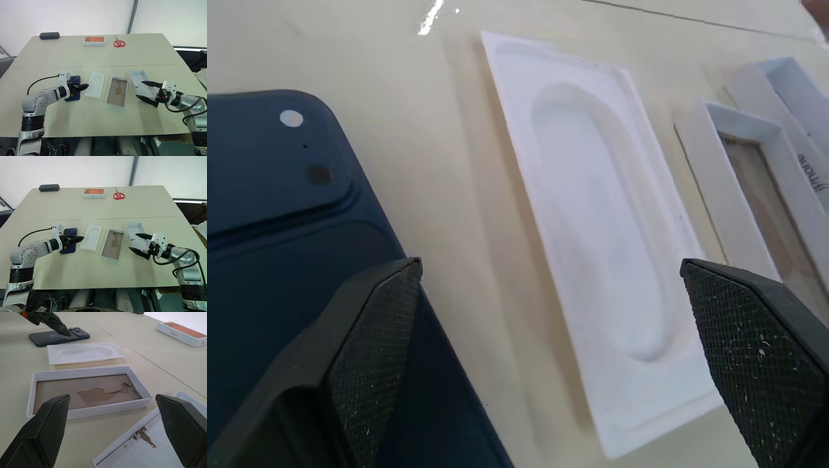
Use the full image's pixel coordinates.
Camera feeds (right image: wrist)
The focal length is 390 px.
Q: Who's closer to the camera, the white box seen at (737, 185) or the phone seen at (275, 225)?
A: The phone.
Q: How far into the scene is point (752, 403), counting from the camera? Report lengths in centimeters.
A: 7.2 cm.
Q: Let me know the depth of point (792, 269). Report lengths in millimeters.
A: 256 mm.
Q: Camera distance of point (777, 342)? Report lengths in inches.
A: 2.6 in.
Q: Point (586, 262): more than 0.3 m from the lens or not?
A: No.
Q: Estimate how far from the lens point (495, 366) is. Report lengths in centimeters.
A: 12.9 cm.
